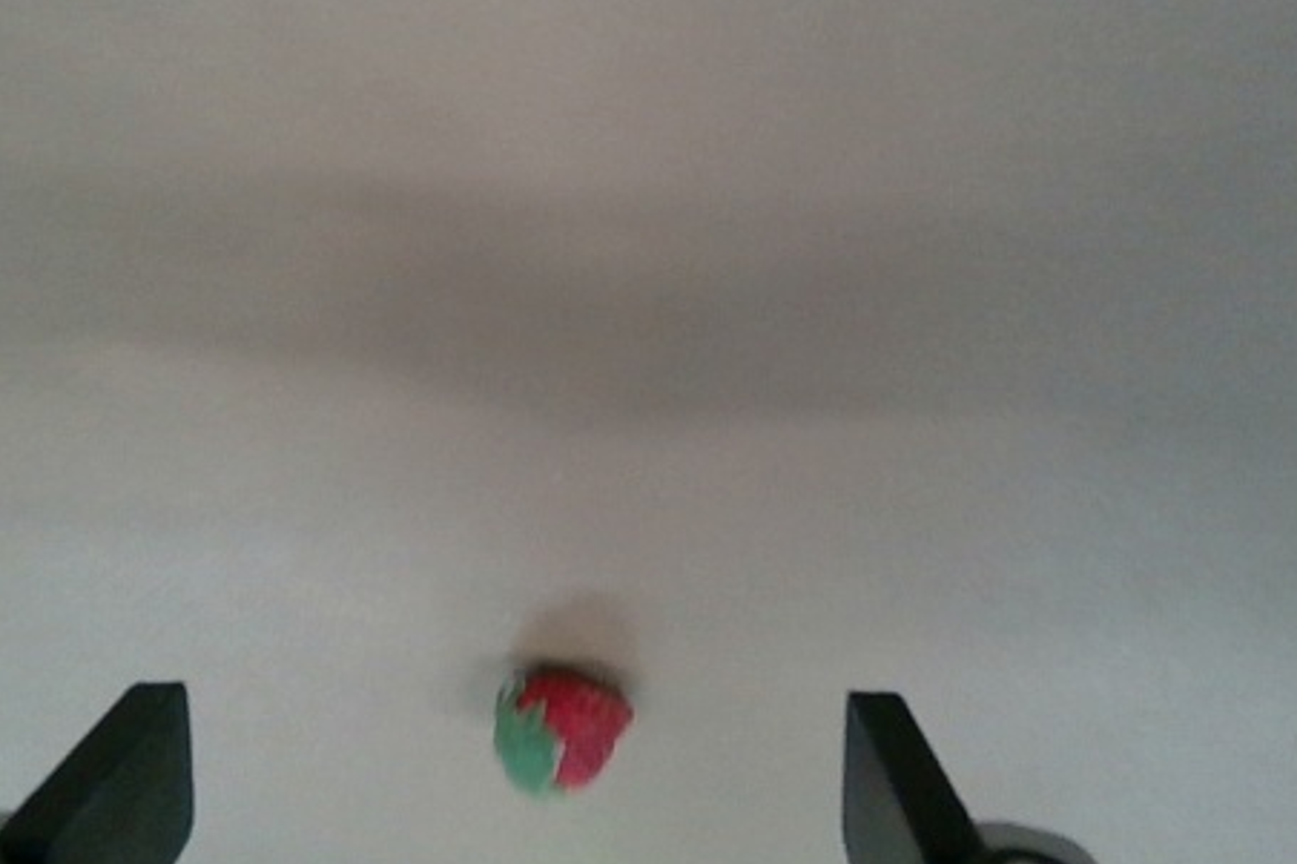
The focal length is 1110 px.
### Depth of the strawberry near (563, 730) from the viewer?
It's roughly 28.0 cm from the lens.

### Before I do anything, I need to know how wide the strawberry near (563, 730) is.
Just about 3.5 cm.

